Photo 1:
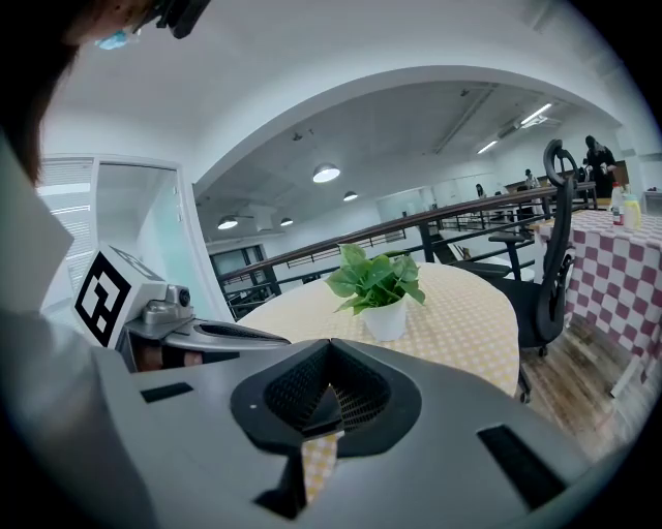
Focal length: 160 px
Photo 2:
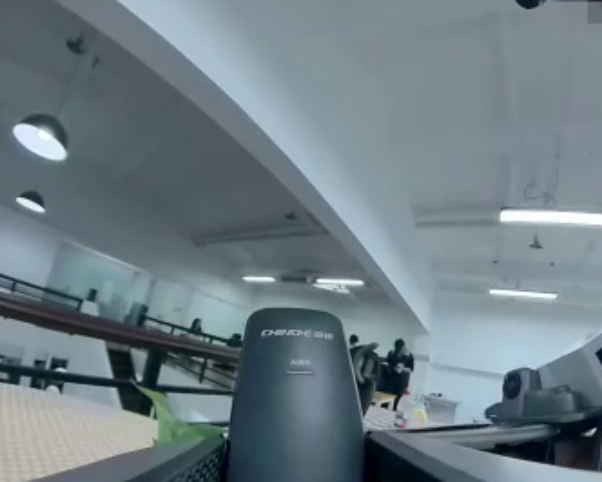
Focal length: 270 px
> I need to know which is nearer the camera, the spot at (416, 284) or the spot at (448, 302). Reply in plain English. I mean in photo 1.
Between the spot at (416, 284) and the spot at (448, 302), the one closer to the camera is the spot at (416, 284).
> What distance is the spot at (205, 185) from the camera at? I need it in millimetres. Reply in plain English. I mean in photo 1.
The z-distance from the camera to the spot at (205, 185) is 1493 mm.
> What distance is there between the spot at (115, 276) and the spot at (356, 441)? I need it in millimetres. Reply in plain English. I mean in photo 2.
The direct distance between the spot at (115, 276) and the spot at (356, 441) works out to 6146 mm.
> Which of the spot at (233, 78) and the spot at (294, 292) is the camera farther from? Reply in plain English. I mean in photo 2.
Of the pair the spot at (233, 78) and the spot at (294, 292), the one farther out is the spot at (294, 292).
